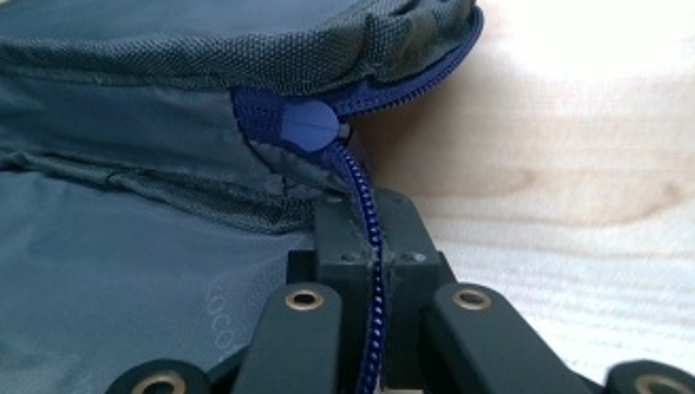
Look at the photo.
The distance between the lens and the pencil case at pixel <66, 272> is 126 mm.
The pencil case at pixel <66, 272> lies at a distance from point <132, 310> of about 34 mm.
Measured from the camera, point <511, 189> is 128 mm away.
Looking through the camera, point <522, 121> is about 137 mm away.
In camera coordinates, point <617, 142> has a depth of 127 mm.
The distance from the camera to point <119, 106> is 102 mm.
